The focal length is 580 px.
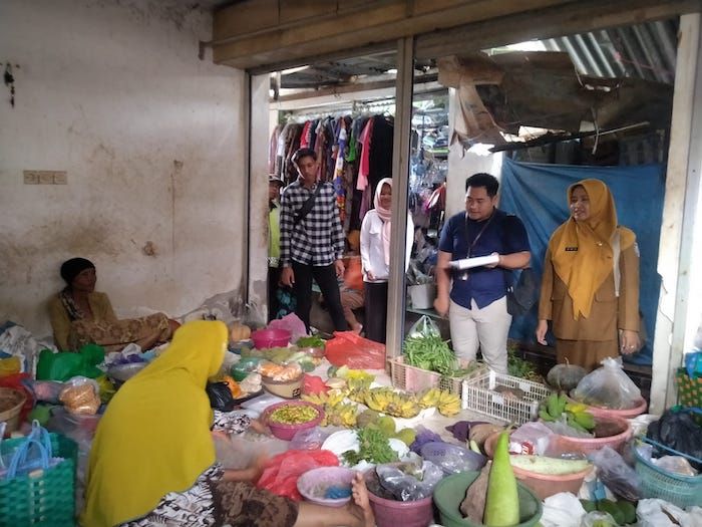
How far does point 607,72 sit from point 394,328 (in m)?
2.50

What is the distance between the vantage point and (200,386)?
2584mm

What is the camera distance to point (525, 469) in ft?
9.24

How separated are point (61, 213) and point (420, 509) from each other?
3.80m

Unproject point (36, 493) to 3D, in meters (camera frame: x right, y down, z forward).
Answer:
(-1.32, 0.97, 2.43)

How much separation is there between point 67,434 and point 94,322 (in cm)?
149

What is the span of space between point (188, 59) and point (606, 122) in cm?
372

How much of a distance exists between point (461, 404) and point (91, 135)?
3.70m

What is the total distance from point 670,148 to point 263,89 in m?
3.96

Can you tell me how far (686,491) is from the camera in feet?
8.70

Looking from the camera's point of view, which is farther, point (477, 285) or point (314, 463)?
point (477, 285)

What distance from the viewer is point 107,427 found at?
7.53ft

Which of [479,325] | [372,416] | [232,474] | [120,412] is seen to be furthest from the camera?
[479,325]

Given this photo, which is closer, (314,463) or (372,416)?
(314,463)

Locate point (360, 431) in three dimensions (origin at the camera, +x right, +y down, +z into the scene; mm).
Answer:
(55, 971, 3348)

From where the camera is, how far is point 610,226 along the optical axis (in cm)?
377

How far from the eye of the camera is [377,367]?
4.86 metres

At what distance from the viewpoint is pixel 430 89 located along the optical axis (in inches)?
228

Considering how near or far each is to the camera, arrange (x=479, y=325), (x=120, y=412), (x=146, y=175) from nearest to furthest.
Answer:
(x=120, y=412) → (x=479, y=325) → (x=146, y=175)

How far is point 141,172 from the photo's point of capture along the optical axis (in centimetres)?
525

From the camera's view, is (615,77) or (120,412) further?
(615,77)

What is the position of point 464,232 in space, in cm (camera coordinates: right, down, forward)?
(86, -24, 438)

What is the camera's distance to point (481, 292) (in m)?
4.24
